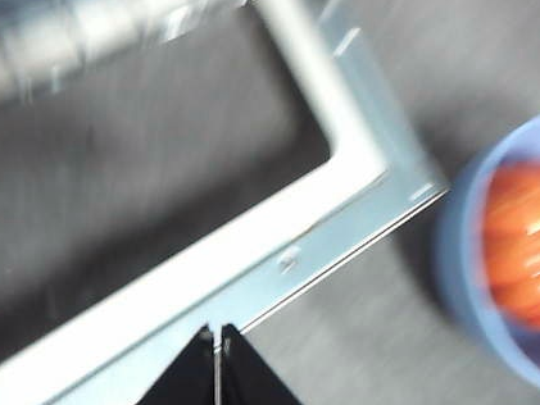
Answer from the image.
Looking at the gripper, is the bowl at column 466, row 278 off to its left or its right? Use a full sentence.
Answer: For alignment with the bowl at column 466, row 278, the direction of travel is right.
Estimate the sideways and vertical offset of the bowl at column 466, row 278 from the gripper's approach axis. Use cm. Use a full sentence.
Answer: In the gripper frame, pointing the fingers straight at the bowl at column 466, row 278 calls for a shift of 11.3 centimetres right and 5.6 centimetres down.
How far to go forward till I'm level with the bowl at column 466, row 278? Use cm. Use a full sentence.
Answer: The axial distance from the jaws to the bowl at column 466, row 278 is 13.5 centimetres.
